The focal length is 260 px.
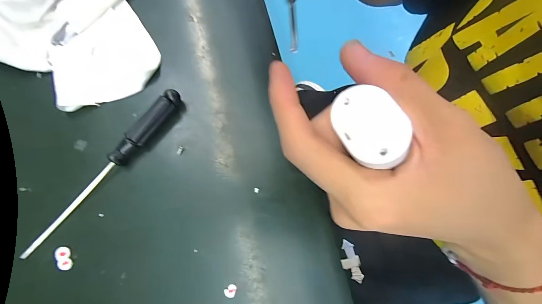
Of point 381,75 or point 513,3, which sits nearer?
point 381,75

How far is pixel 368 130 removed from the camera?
0.101m

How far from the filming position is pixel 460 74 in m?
0.212

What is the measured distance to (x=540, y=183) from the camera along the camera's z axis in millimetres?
186

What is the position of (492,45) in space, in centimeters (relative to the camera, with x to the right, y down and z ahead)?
(16.4, -7.9, 19.0)

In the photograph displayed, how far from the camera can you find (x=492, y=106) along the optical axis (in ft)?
0.673

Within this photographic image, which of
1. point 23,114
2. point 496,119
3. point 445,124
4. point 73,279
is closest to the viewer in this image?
point 445,124

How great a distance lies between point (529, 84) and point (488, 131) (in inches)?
1.82

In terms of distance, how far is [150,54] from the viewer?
0.193 metres

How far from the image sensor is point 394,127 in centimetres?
9.7

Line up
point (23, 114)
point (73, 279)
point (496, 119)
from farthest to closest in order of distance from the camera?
point (496, 119), point (23, 114), point (73, 279)

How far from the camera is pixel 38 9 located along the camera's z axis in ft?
0.625

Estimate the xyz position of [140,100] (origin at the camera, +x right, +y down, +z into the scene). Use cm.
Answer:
(-9.5, -3.8, 18.9)

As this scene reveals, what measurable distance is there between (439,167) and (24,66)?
265 millimetres

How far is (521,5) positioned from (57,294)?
1.127ft

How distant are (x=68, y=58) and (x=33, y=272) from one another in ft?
0.476

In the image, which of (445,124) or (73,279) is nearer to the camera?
(445,124)

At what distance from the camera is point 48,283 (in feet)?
0.501

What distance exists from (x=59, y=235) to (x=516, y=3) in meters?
0.332

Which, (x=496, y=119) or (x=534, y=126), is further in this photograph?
(x=496, y=119)

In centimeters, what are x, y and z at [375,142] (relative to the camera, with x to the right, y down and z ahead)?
(4.0, -0.4, 9.9)

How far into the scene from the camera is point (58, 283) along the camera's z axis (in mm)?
153

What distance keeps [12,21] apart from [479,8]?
339 millimetres
